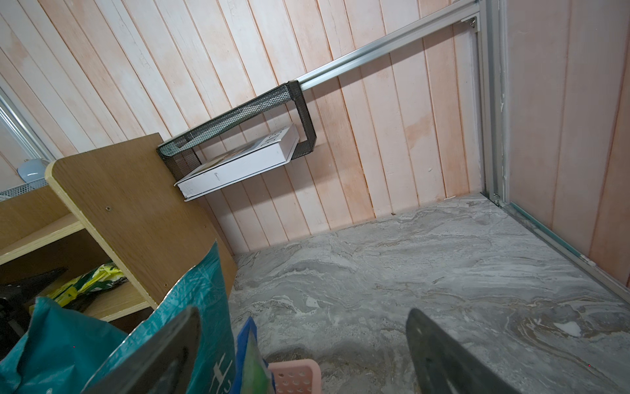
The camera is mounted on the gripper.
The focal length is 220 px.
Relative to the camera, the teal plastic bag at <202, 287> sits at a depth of 17.0 cm.
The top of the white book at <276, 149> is 29.3 cm above the floor.
